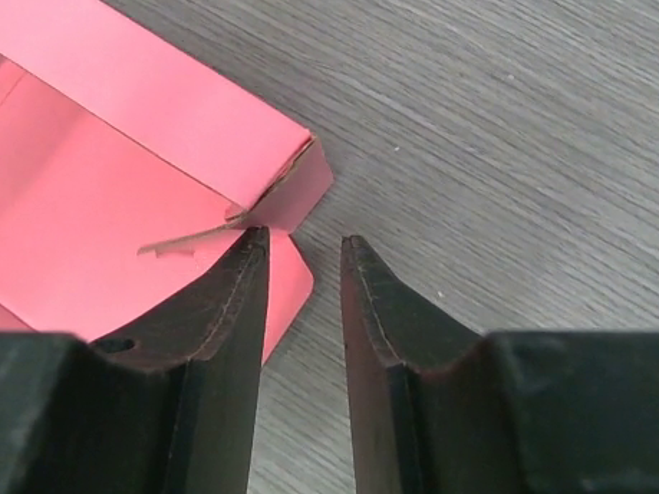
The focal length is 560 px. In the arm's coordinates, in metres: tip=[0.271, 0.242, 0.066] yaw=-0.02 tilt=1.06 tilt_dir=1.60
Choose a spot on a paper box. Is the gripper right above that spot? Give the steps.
Paper box: at (75, 142)
Going straight down, the gripper lands at: (317, 254)
Error right in the image: about -0.089 m
Error up in the image: about 0.040 m
Image right, in the arm's axes = (cos(yaw), sin(yaw)) = (cos(-0.02), sin(-0.02)) = (1.000, -0.020)
Image up, in the arm's axes = (-sin(yaw), cos(yaw)) = (0.020, 1.000)
Move = error right * image right + error up * image up = -0.089 * (1.000, -0.020) + 0.040 * (0.020, 1.000) = (-0.088, 0.042) m
Target = tip + move = (0.271, 0.242) + (-0.088, 0.042) = (0.183, 0.284) m
Length of the move = sqrt((-0.088)^2 + 0.042^2) = 0.098 m
Lined up (within 0.02 m)? 0.098 >= 0.02, so no
